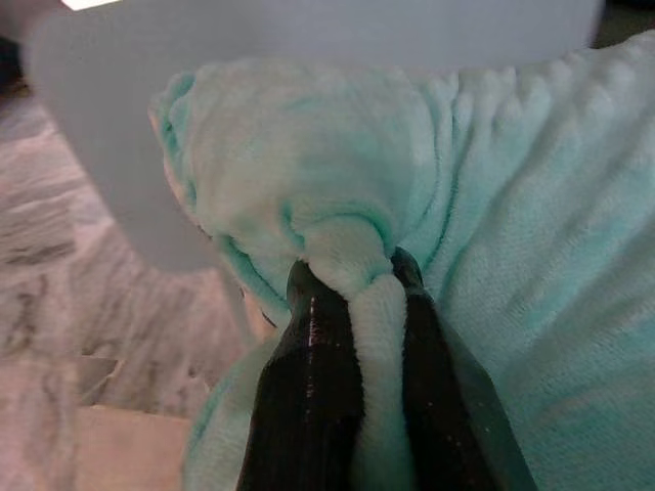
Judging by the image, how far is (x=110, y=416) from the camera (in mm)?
777

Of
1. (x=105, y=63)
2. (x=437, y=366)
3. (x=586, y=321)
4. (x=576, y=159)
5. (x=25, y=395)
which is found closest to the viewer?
(x=437, y=366)

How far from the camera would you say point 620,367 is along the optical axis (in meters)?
0.082

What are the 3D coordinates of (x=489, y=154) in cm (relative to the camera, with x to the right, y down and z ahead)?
(4.5, -2.5, 11.8)

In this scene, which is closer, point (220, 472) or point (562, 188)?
point (220, 472)

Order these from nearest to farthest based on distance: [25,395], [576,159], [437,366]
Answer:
[437,366] < [576,159] < [25,395]

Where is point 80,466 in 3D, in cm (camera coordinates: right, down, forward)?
(-43.6, 38.7, 72.1)

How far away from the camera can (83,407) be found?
0.794 meters

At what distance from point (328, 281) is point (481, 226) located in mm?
57

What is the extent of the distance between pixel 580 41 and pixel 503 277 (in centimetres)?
27.7

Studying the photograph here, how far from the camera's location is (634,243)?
4.04 inches

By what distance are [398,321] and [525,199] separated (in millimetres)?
64

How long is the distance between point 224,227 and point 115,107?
0.210 m

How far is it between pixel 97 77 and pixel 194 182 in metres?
0.185

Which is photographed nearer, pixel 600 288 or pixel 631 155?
pixel 600 288

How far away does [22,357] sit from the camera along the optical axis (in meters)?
0.886

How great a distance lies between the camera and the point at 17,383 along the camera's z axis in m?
0.844

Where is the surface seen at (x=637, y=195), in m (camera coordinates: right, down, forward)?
(0.080, -0.013, 0.109)

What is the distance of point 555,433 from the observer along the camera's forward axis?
0.260 ft

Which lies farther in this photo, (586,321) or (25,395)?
(25,395)

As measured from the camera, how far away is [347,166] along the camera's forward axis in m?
0.094

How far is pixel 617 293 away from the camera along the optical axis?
94 mm

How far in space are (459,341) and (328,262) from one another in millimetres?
25
